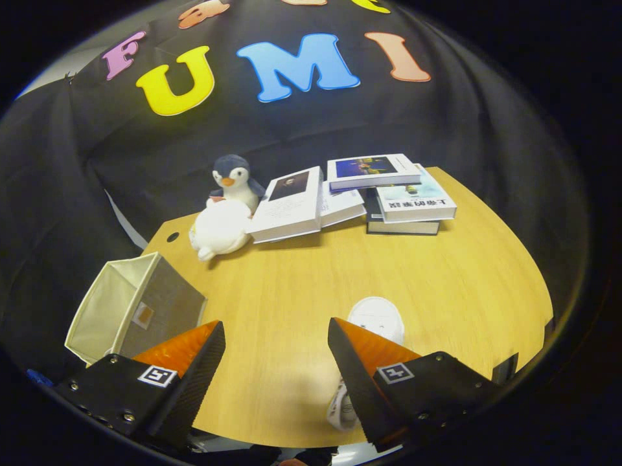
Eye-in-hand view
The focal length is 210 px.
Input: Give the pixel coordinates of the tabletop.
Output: (438,291)
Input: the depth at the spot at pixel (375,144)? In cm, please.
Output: 70.5
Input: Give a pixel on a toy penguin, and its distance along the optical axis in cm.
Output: (234,181), 52.7 centimetres
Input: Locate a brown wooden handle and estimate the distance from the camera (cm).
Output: can't see any brown wooden handle
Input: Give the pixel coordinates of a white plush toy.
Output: (219,230)
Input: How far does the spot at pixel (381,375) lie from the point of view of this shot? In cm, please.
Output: 6.7
